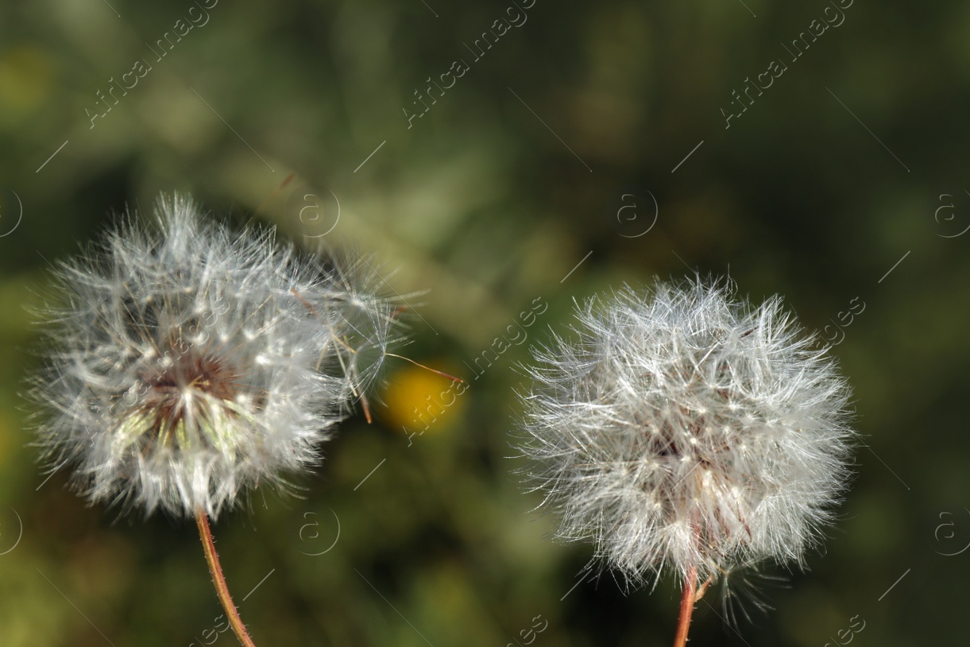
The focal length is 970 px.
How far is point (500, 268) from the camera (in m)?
0.174
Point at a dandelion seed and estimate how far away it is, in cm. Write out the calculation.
Position in the image: (200, 363)
Edges: (40, 409), (391, 308)
Span in pixels = sqrt((391 - 40)^2 + (409 - 308)^2) = 365 px
True span ≈ 4.8 cm
Depth = focal length * true span / span in pixels = 970 * 4.8 / 365 = 12.8 cm
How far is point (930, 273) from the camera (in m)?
0.173
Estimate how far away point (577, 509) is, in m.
0.121
